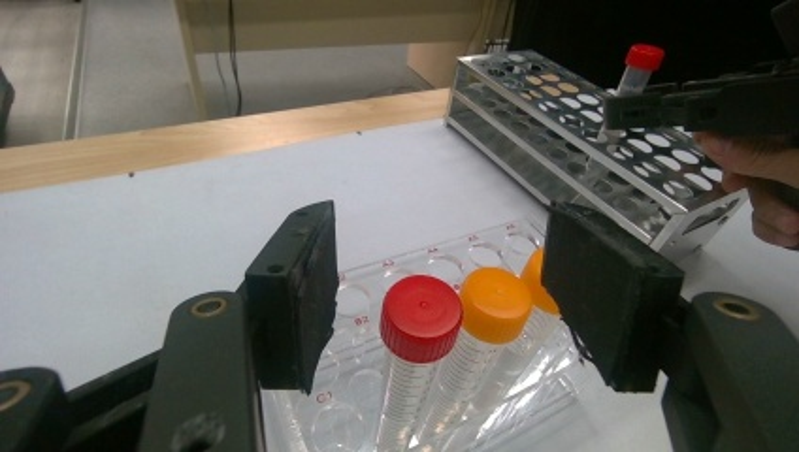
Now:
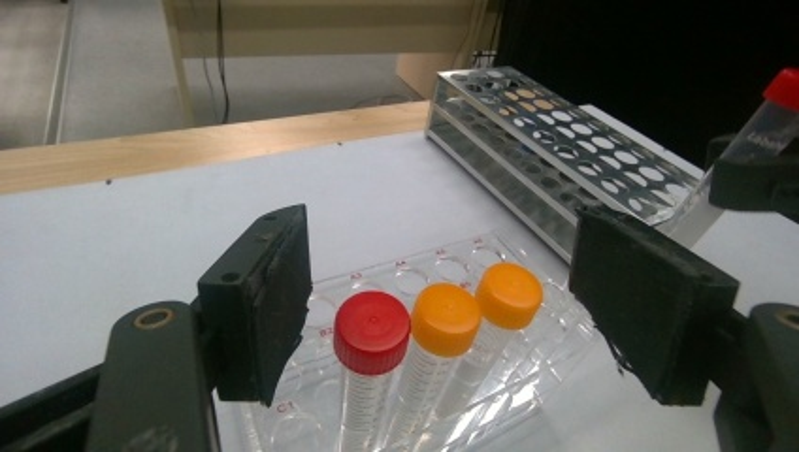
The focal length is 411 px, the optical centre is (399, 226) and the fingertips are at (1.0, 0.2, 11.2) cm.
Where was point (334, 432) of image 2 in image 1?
[371, 422]
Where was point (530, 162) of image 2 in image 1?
[555, 148]
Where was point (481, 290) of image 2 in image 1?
[529, 275]
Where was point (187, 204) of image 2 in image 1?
[209, 195]
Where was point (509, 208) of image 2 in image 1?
[534, 194]
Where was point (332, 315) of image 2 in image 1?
[375, 301]
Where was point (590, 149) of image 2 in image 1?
[619, 133]
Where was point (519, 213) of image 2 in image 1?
[544, 200]
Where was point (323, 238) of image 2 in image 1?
[347, 228]
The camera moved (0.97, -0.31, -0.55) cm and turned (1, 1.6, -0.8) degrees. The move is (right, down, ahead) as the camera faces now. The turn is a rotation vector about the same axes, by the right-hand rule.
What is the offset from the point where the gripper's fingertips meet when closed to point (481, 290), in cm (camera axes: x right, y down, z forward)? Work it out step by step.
Match in image 1: (529, 275)
Lens distortion: small
Corrected for the turn = (529, 275) rotated by (-1, -1.6, 0.8) degrees = (516, 284)
Disparity in x = 516 − 481 = 35 px
Pixels from centre = 516 − 399 = 117 px
Depth = (focal length × move right − pixels from centre × move ahead) / disparity = (411 × 0.97 − 117 × (-0.55)) / 35 = (398.67 − (-64.35)) / 35 = 463.02 / 35 = 13.2 cm
Right of the camera = (x − centre x) × depth / focal length = (481 − 399) × 13.2 / 411 = 2.6 cm
Down from the camera = (y − centre y) × depth / focal length = (290 − 226) × 13.2 / 411 = 2.1 cm
From the fingertips = (right, down, depth) − fingertips = (2.6, 2.1, 13.2) − (1.0, 0.2, 11.2) = (1.6, 1.9, 2.0) cm
Is that point where the fingertips would close? no
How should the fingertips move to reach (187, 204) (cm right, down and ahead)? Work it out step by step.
Match in image 1: (209, 195)
Lens distortion: small
Corrected for the turn = (209, 195) rotated by (-1, -1.6, 0.8) degrees = (196, 199)
Disparity in x = 196 − 187 = 9 px, too small to triangulate
Estimated depth ≈ 31.6 cm
Right of the camera = (x − centre x) × depth / focal length = (187 − 399) × 31.6 / 411 = -16.3 cm
Down from the camera = (y − centre y) × depth / focal length = (204 − 226) × 31.6 / 411 = -1.7 cm
From the fingertips = (right, down, depth) − fingertips = (-16.3, -1.7, 31.6) − (1.0, 0.2, 11.2) = (-17.3, -1.9, 20.4) cm
Is that point where the fingertips would close? no
